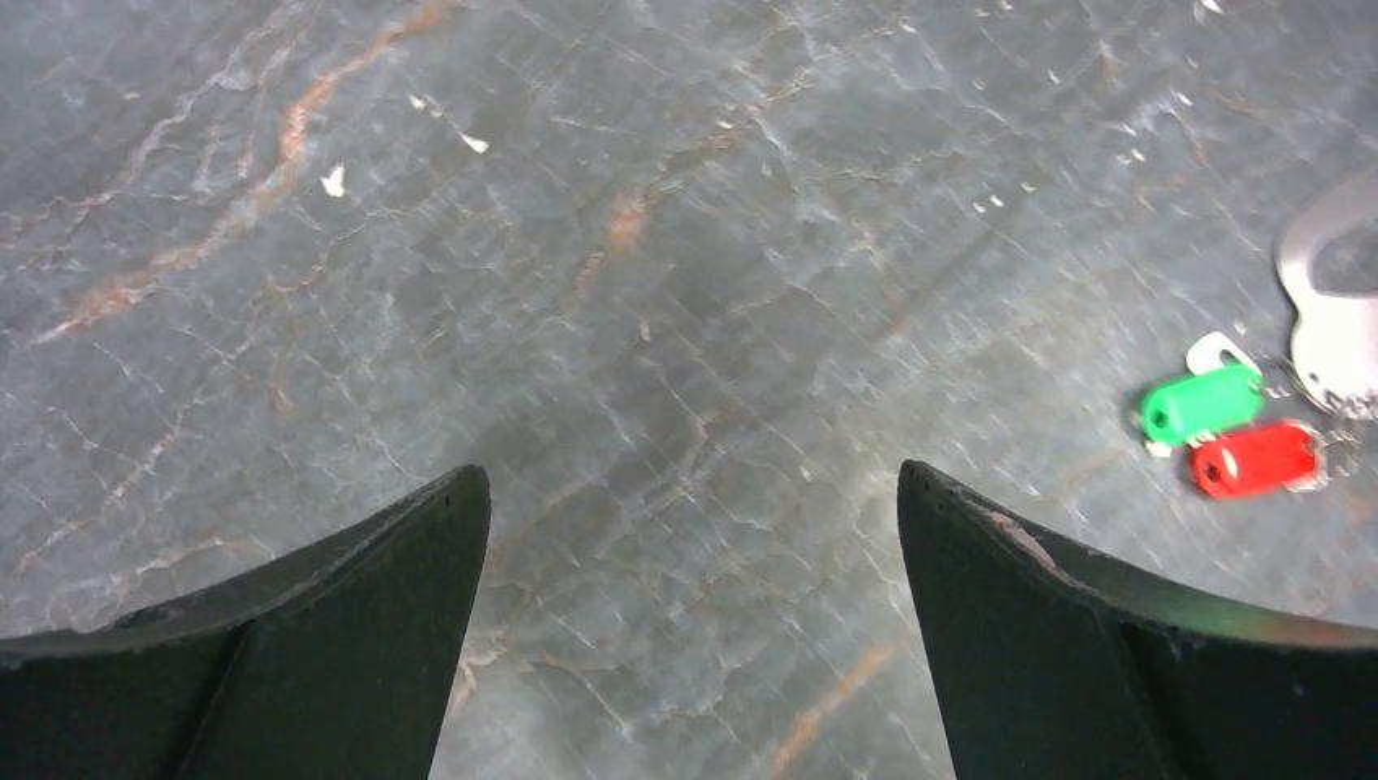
What width must the gripper clear to close on the red tag? No need to be exact. Answer: 2 cm
How far off is the red tag from whoever took this picture? No need to be exact. Answer: 25 cm
